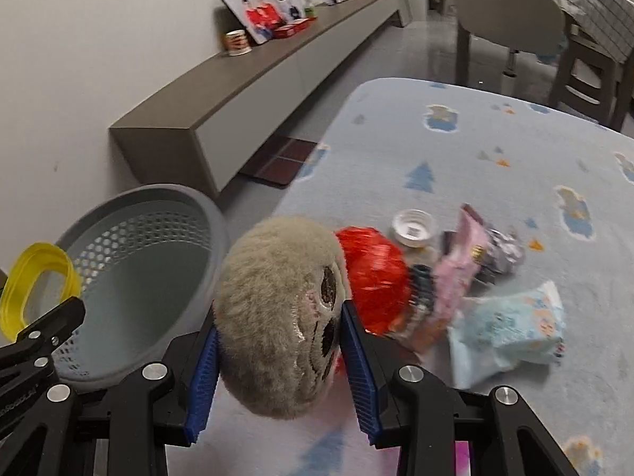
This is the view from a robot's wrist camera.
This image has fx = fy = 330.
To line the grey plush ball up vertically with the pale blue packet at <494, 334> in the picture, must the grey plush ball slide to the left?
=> no
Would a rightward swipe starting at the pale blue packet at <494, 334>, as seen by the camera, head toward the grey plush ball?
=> no
